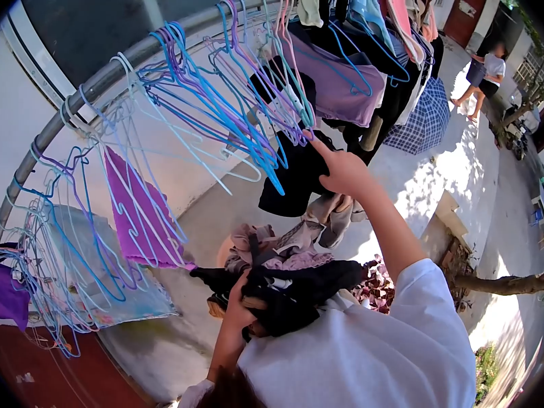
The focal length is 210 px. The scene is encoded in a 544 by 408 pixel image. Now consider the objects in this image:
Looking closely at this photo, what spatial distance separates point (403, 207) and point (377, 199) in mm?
1351

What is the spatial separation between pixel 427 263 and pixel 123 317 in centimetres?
63.5

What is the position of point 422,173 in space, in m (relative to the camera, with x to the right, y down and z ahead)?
(1.293, -0.257, 1.435)

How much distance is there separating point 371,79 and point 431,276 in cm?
43.2

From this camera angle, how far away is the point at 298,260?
0.453 metres

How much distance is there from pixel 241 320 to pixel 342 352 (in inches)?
7.41

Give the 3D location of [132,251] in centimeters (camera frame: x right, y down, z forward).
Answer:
(-23.0, 8.0, 28.5)

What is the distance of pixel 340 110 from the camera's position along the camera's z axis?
0.534 m

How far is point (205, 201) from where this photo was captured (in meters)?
1.425

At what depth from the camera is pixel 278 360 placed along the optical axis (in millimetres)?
240

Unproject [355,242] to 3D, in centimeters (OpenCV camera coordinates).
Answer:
(56.4, 26.1, 131.2)

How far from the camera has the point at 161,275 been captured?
1.280 metres

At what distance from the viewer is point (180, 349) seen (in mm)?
1046

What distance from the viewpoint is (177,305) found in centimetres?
120.8

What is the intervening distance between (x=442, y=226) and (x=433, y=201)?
63.3cm

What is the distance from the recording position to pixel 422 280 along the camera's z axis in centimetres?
27.1

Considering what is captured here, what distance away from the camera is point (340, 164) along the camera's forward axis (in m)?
0.348

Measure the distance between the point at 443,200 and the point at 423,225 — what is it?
25.16 inches
